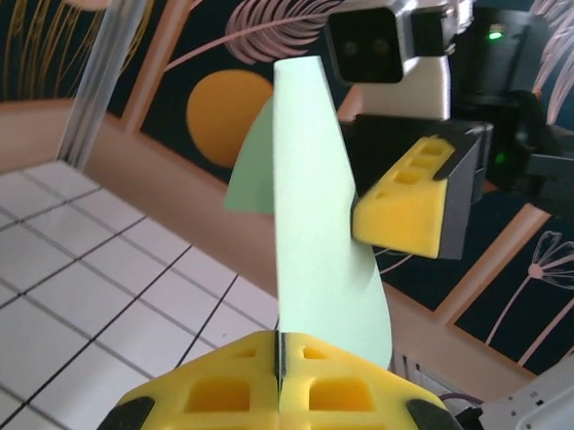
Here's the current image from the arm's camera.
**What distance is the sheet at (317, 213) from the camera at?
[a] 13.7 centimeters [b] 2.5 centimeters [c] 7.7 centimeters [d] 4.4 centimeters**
[a] 13.7 centimeters

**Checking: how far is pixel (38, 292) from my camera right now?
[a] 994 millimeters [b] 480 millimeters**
[b] 480 millimeters

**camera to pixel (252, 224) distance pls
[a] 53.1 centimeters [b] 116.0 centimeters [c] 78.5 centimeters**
[c] 78.5 centimeters

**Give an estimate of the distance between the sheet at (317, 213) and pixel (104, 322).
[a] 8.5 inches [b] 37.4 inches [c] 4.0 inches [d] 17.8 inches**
[d] 17.8 inches

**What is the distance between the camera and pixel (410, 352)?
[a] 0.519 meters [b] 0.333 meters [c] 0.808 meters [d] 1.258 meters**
[c] 0.808 meters

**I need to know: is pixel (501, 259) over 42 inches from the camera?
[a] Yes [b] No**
[b] No

